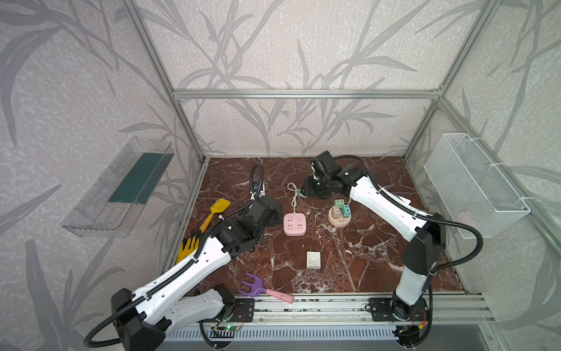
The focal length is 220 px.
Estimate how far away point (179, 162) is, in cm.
107.0
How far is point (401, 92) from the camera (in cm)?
97.3
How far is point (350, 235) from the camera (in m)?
0.94
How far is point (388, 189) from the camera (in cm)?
109.8
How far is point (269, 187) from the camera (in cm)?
110.7
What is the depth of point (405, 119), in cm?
110.1
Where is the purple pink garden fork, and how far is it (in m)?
(257, 290), 0.780 m
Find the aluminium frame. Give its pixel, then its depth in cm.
(178, 95), 95.7 cm
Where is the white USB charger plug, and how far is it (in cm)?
(313, 259), 84.4 cm
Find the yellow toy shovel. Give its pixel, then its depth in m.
(217, 206), 1.015 m
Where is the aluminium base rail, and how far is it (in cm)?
(446, 311), 76.7 cm
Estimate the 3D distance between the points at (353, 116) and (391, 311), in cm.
84.5
